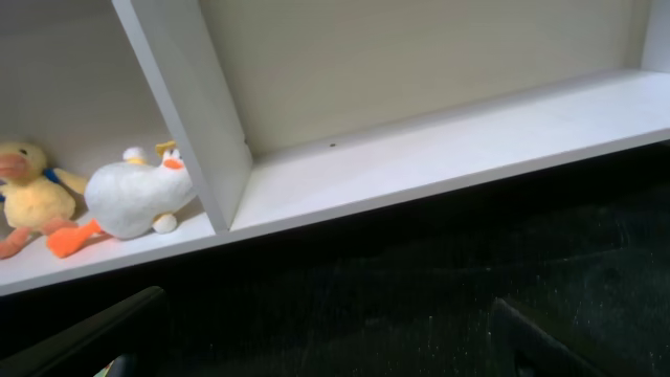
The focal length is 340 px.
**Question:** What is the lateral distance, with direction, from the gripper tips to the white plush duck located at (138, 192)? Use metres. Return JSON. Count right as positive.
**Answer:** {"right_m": -0.187}

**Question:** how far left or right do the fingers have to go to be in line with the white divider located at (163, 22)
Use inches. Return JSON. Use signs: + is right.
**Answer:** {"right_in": -5.6}

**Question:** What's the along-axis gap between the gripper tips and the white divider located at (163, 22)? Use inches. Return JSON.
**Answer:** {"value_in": 9.3}

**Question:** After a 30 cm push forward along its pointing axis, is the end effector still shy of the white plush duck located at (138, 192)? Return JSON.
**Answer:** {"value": false}

